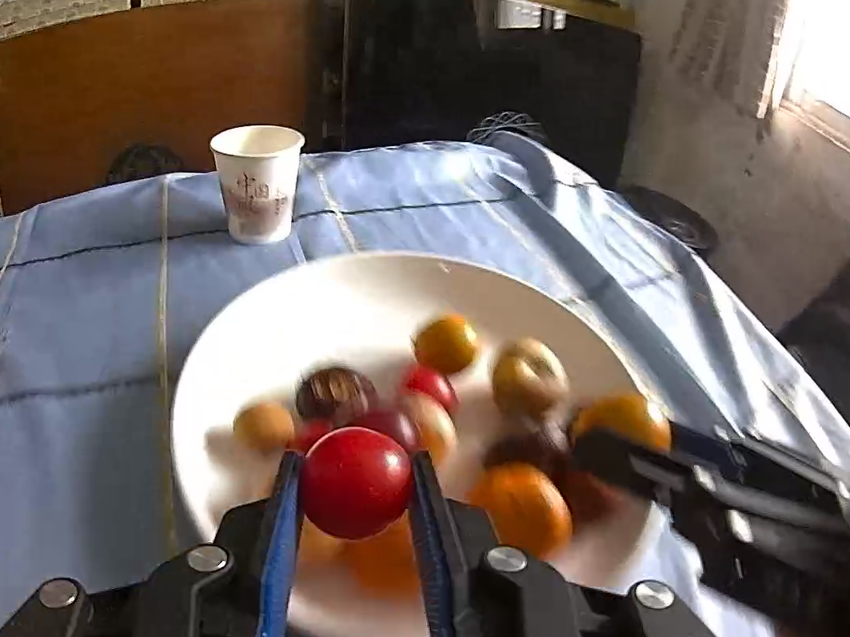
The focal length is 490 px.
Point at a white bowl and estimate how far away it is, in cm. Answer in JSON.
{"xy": [354, 312], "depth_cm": 32.2}
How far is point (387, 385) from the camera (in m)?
0.290
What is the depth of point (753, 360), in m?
0.323
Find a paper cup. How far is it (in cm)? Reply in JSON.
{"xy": [257, 160], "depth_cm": 34.2}
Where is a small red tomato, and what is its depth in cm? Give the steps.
Pixel: (354, 481)
Opposite edges: (343, 538), (368, 429)
Size in pixels = √((368 − 343)² + (538 − 429)²) = 112 px
Actual size ≈ 2.7 cm
Distance from the camera = focal length × actual size ÷ size in pixels = 490 × 2.7 ÷ 112 = 11.8 cm
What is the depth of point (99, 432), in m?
0.252
